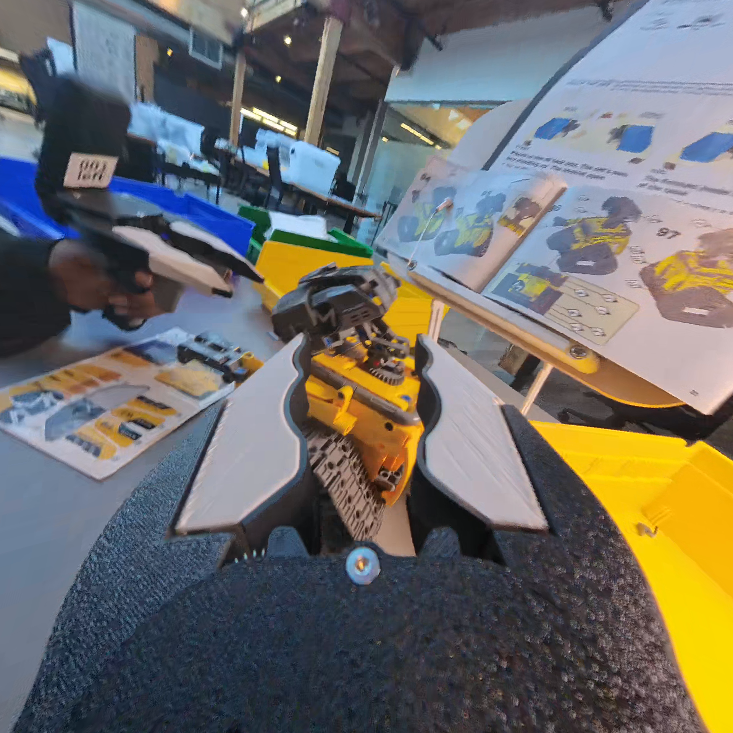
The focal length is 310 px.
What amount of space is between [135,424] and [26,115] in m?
7.493

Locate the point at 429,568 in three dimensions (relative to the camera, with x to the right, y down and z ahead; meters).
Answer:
(0.010, 0.034, 0.051)

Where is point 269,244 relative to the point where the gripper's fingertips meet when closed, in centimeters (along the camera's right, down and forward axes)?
(-15.9, -18.7, 35.3)

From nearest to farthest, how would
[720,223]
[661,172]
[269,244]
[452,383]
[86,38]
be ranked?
[452,383], [720,223], [661,172], [269,244], [86,38]

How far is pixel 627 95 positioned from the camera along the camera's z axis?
0.286m

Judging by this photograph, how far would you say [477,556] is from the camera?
6.7cm

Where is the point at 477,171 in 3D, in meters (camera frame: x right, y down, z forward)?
(0.127, -0.223, 0.352)

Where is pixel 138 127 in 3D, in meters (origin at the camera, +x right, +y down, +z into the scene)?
(-1.607, -1.685, 2.166)

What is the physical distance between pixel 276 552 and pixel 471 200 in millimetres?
384

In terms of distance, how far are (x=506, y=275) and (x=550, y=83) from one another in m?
0.235

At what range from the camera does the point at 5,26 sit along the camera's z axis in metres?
4.089

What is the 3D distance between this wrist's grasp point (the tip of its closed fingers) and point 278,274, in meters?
0.443

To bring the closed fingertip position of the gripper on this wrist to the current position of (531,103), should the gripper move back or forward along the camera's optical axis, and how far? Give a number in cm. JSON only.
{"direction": "forward", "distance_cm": 18.3}

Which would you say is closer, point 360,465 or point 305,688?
point 305,688

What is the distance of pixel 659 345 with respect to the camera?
218 mm

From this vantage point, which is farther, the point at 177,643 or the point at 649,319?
the point at 649,319

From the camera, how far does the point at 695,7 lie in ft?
0.993

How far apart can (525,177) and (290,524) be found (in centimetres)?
36.6

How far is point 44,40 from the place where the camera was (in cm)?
417.8

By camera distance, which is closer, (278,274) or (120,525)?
(120,525)

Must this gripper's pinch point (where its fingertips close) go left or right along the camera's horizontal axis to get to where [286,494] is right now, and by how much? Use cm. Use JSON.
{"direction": "left", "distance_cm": 1.8}

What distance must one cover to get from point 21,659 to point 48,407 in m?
0.175

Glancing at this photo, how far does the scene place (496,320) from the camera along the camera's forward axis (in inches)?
11.35

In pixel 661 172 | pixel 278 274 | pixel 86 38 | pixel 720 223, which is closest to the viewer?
pixel 720 223

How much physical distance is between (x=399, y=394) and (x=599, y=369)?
17.5 centimetres

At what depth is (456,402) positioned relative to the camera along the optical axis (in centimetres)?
9.3

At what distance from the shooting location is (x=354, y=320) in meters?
0.171
